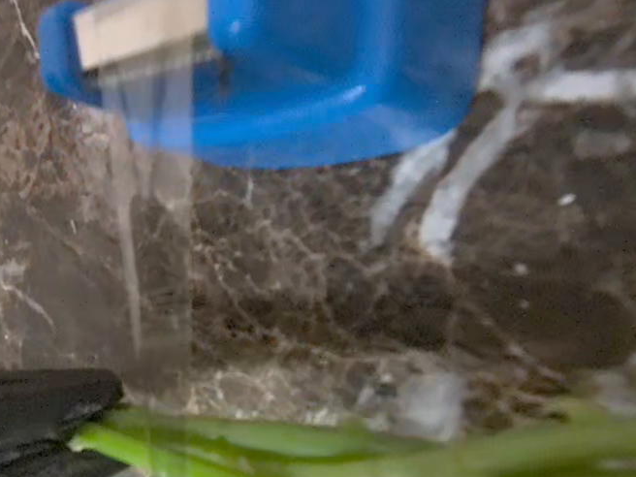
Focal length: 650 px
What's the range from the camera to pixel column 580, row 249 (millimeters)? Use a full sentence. Judging by eye, pixel column 580, row 249 is 97 mm from the camera.
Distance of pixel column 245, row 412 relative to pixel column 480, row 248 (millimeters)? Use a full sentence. Going straight from pixel column 480, row 248 to pixel column 245, row 412 covers 53 mm.
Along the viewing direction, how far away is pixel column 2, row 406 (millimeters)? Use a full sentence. In camera coordinates, pixel column 2, row 406 has a depth of 100 mm.
